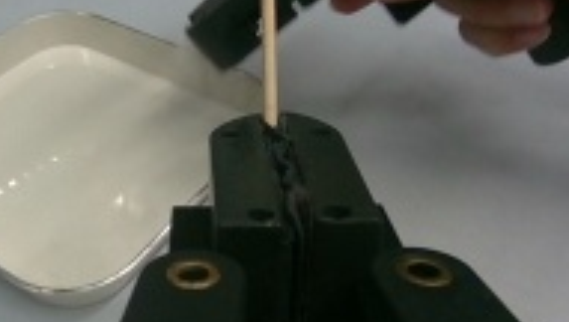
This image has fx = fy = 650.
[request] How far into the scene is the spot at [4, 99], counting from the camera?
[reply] It's roughly 311 millimeters from the lens.
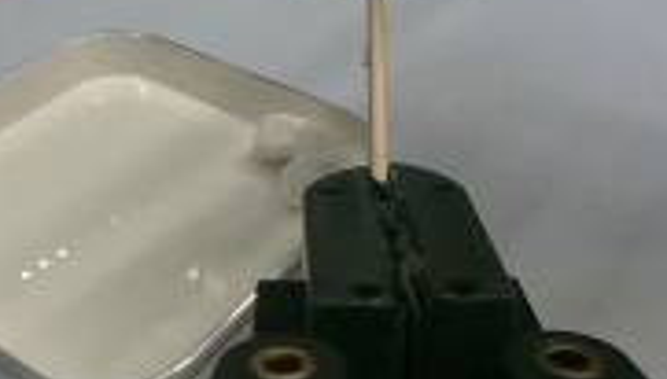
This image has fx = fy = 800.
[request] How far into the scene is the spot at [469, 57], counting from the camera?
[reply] It's roughly 372 millimeters from the lens.
